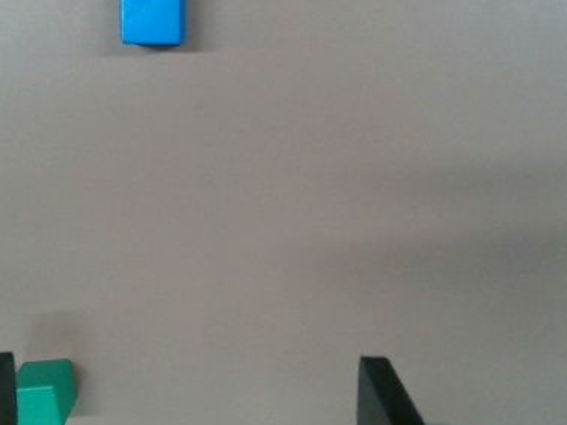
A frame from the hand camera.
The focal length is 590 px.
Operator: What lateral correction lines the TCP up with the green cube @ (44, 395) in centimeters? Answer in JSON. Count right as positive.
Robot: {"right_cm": -16.2}
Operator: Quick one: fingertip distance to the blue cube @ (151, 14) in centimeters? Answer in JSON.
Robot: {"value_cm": 36.7}
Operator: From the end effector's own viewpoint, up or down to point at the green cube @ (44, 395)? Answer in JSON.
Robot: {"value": "down"}
